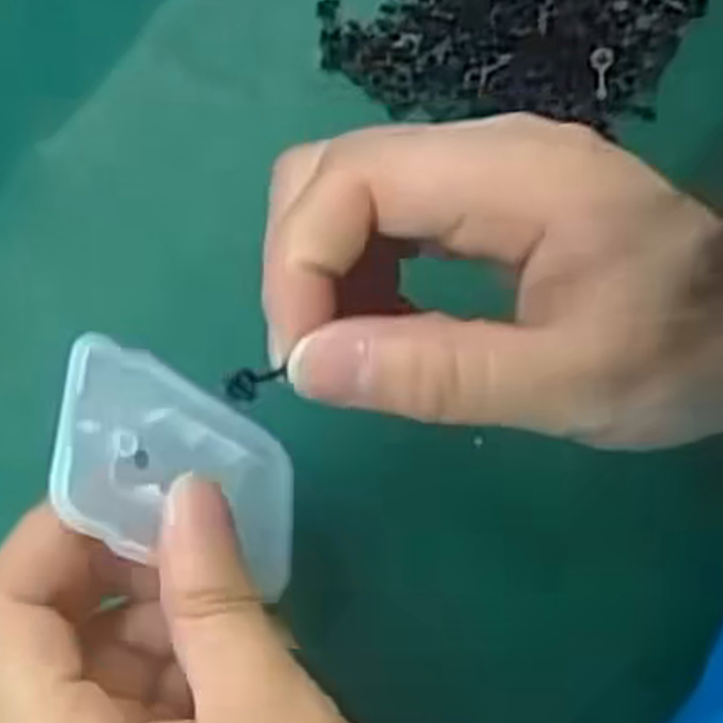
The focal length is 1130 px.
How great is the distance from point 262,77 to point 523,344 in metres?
0.185

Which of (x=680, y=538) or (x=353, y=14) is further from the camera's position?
(x=353, y=14)

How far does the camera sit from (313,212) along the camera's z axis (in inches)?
8.51

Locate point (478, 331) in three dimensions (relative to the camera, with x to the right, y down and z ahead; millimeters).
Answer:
(22, -5, 221)

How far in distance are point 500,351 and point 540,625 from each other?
110 mm

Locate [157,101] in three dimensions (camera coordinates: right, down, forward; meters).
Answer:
(-0.065, -0.081, 0.356)

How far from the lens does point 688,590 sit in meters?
0.300

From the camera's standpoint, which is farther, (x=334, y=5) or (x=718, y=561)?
(x=334, y=5)

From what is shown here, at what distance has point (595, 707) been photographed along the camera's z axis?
292mm

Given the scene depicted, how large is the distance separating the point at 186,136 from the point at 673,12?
174mm

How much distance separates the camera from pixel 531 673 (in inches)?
11.64

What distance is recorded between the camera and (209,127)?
1.179 ft

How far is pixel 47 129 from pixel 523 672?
214 mm

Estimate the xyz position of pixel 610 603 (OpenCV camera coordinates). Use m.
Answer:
(0.064, 0.064, 0.301)

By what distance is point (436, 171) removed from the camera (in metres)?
0.215

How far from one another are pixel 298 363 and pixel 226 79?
0.176 m

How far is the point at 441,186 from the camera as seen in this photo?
0.215 metres

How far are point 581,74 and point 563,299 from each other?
0.186 metres

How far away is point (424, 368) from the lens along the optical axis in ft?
0.717

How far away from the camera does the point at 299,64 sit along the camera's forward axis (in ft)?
1.238

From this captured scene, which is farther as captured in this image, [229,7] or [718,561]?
[229,7]
